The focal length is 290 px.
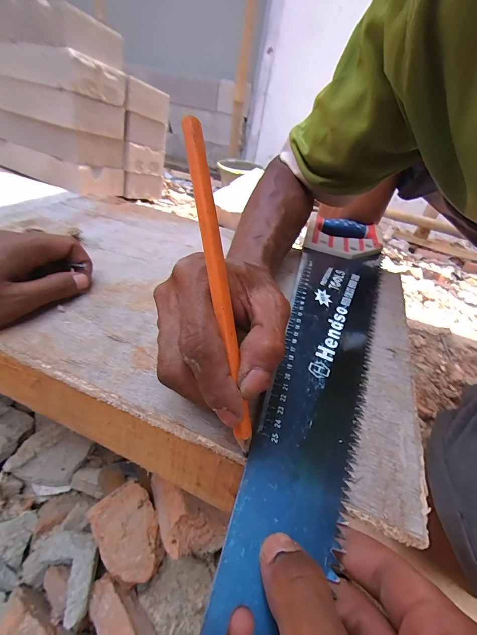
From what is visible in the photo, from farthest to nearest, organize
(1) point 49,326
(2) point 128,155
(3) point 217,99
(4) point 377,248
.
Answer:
(3) point 217,99 > (2) point 128,155 > (4) point 377,248 > (1) point 49,326

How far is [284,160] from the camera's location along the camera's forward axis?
1.101 feet

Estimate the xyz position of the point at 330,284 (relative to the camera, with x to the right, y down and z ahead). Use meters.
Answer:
(0.101, -0.037, 0.323)

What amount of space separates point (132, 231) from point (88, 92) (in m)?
0.893

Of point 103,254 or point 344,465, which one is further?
point 103,254

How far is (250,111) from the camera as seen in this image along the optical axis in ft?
6.475

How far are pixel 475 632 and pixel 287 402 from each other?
0.378 feet

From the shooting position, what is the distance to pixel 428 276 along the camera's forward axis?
1221 millimetres

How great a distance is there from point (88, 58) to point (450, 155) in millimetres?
1116

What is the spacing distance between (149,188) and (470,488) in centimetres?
134.7

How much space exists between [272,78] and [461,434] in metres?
2.324

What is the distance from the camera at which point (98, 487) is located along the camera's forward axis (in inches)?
13.50

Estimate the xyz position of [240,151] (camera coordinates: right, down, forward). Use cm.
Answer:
(1.6, -119.9, 211.5)

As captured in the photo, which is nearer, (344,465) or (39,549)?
(344,465)

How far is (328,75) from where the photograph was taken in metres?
2.085

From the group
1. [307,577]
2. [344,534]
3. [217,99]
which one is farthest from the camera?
[217,99]

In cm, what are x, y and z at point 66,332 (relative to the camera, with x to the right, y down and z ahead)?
(-12.9, 1.1, 21.9)

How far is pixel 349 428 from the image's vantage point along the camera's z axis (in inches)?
7.10

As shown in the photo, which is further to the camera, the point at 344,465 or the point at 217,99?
the point at 217,99

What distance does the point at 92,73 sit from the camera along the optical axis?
949 millimetres

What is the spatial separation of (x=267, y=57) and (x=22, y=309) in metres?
2.269

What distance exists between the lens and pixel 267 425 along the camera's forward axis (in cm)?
17.3

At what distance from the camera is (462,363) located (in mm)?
665
